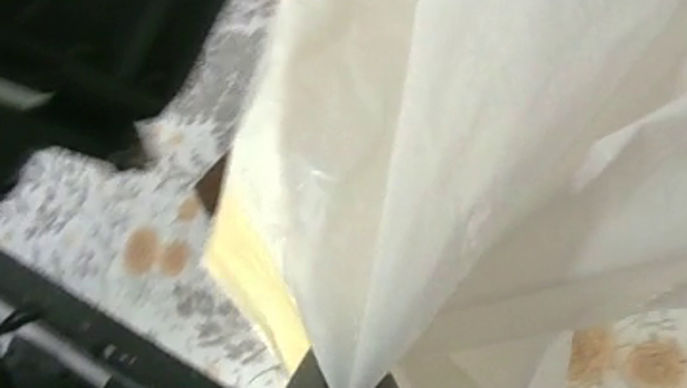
Looking through the camera, the spot at pixel 179,127 is about 26.3 inches away.
Looking through the camera, the spot at pixel 160,248 is about 24.9 inches away.
Looking through the camera, the spot at pixel 25,242 is about 29.3 inches away.
Looking through the camera, the spot at pixel 189,242 is about 24.3 inches away.
